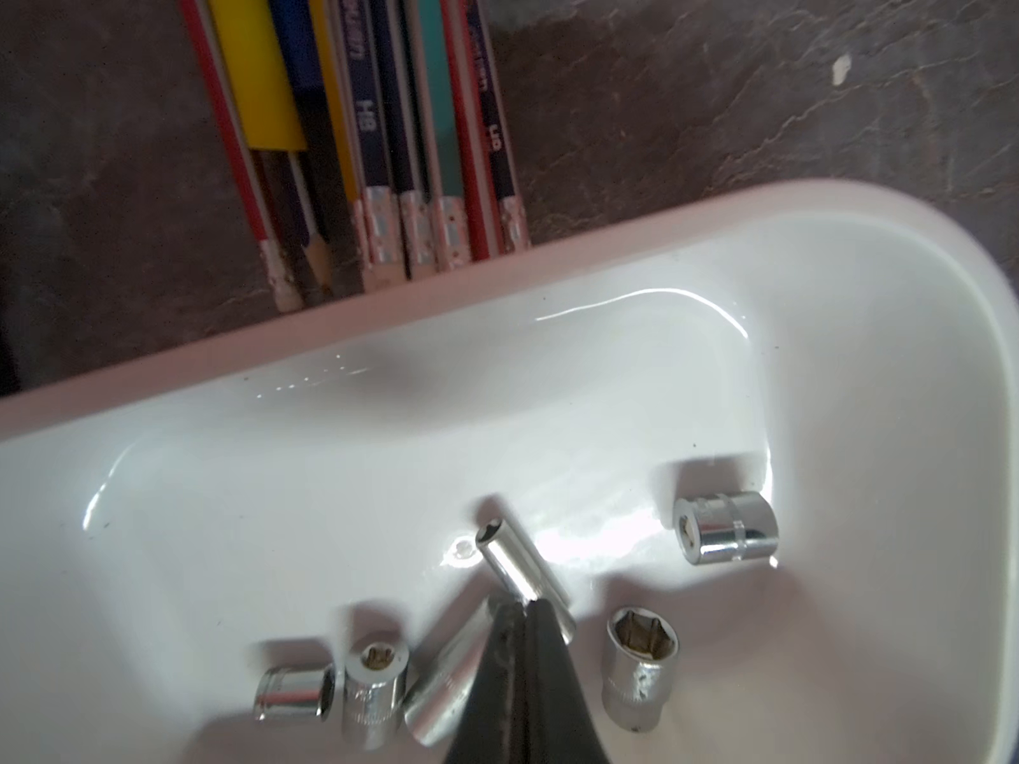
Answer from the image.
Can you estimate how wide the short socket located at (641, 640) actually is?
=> Close to 0.024 m.
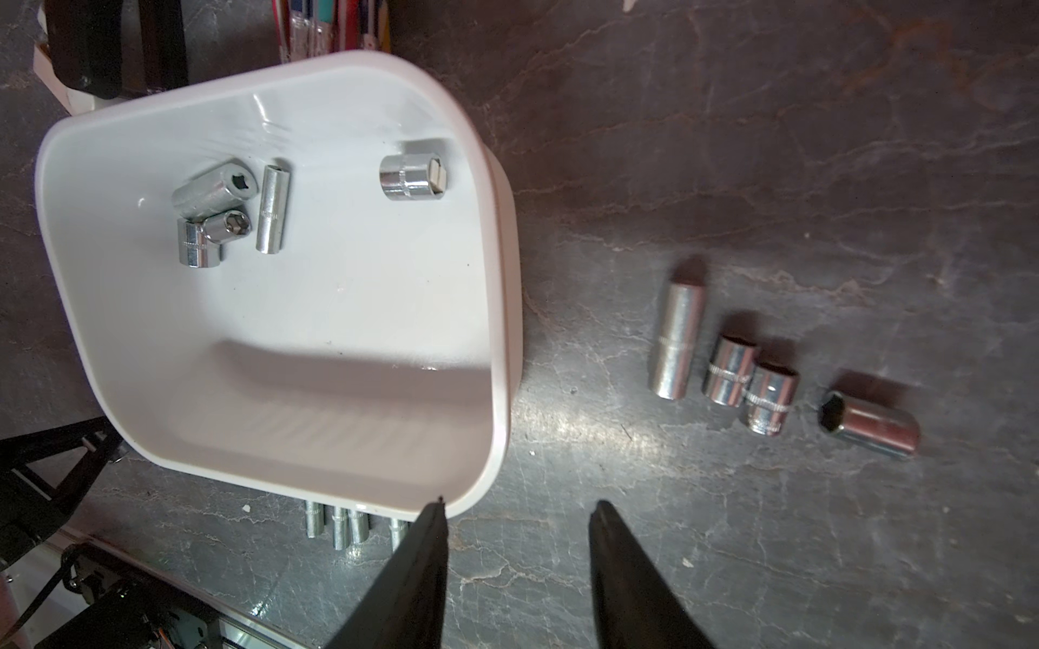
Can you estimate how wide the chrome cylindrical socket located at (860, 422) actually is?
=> Close to 0.016 m.
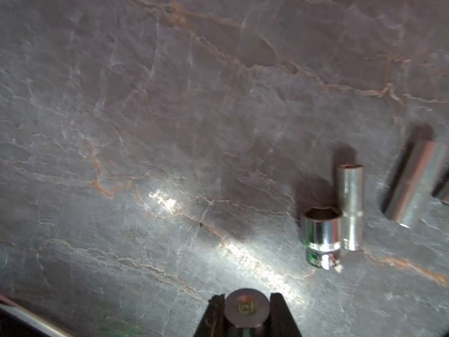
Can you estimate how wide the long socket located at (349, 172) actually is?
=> Close to 0.014 m.
